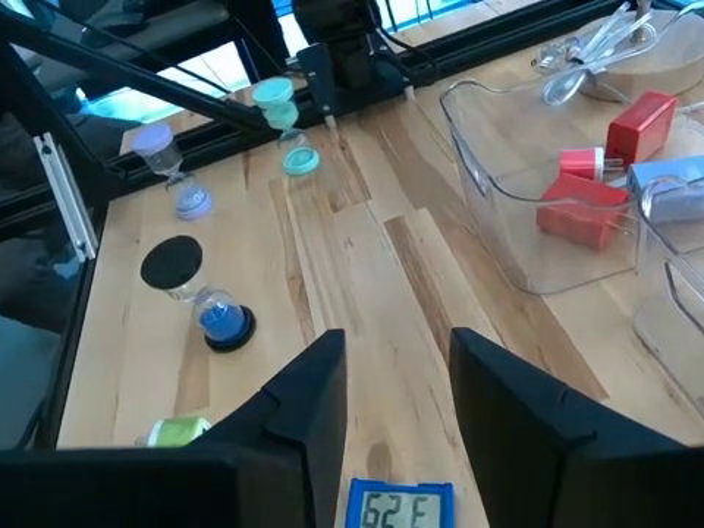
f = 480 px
The blue clock @ (386,505) doesn't move. Which way, right or left, does the red block @ (637,134) need to travel in the image to reach it? Left.
Check this for me: is the red block @ (637,134) narrower than 140 mm? Yes.
To reach the blue clock @ (386,505), which vertical direction in the picture must the red block @ (637,134) travel? Down.
